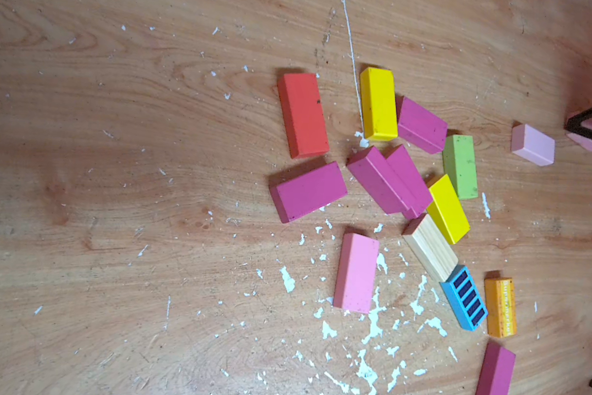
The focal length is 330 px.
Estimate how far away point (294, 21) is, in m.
0.274
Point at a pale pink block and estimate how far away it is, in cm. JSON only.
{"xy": [532, 145], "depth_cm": 38.1}
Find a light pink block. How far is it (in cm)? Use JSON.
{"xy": [360, 247], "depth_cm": 27.5}
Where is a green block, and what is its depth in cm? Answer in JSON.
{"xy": [458, 151], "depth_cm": 32.9}
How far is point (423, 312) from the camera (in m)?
0.319
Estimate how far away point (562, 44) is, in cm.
44.2
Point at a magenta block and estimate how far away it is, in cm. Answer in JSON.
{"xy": [299, 196], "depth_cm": 25.2}
